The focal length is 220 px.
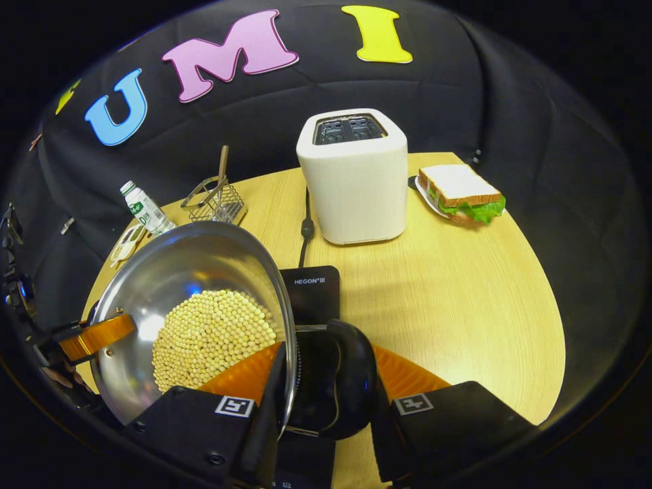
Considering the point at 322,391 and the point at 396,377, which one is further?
the point at 322,391

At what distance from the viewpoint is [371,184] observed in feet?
0.753

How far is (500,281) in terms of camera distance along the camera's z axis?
0.216m

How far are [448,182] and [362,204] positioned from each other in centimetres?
17.1

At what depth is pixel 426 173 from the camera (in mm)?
332

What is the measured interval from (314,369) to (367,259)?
0.186m

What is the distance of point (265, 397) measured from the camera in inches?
2.64

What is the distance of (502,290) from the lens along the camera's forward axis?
0.208m

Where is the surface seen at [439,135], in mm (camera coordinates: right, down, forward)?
(389, -424, 584)

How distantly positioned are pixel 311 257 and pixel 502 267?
0.285m

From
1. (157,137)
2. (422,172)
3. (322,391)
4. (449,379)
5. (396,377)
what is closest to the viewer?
(396,377)

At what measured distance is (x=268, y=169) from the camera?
26.87 inches

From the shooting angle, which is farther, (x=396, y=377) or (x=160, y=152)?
(x=160, y=152)

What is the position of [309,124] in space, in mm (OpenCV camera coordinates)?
(-25, -216, 298)

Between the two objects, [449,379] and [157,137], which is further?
[157,137]

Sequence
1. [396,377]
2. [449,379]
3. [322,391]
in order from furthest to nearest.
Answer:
[449,379]
[322,391]
[396,377]

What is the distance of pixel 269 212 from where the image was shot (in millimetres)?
437

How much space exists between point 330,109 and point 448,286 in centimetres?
59.8

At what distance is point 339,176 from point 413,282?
170mm

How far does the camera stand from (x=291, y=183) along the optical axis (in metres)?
0.496

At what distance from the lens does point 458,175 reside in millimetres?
307

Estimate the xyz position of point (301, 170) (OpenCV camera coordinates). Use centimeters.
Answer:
(-6.3, -21.5, 53.0)

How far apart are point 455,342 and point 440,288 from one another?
0.079 meters
